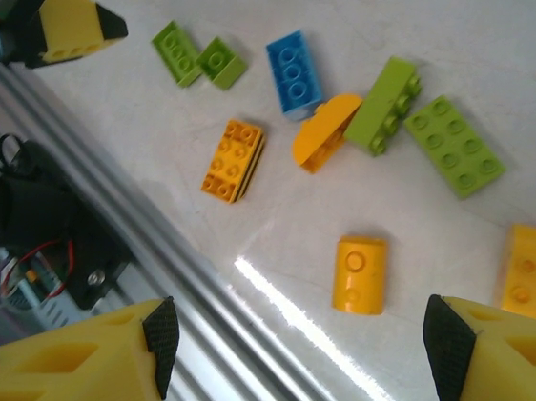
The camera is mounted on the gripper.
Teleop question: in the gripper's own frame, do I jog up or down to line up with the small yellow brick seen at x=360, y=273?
Down
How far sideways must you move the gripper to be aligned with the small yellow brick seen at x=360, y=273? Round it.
Right: 4 cm
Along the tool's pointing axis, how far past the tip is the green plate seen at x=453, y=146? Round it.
Approx. 16 cm
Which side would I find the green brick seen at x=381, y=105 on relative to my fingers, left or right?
Right
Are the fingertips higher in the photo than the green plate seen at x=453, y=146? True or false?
False
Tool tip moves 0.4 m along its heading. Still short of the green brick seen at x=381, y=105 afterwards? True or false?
False
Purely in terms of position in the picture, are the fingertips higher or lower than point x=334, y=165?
Lower
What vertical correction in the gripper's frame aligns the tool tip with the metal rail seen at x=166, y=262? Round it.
Down: 14 cm
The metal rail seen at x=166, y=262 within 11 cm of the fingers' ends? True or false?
False
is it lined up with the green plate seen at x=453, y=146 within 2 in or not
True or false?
False
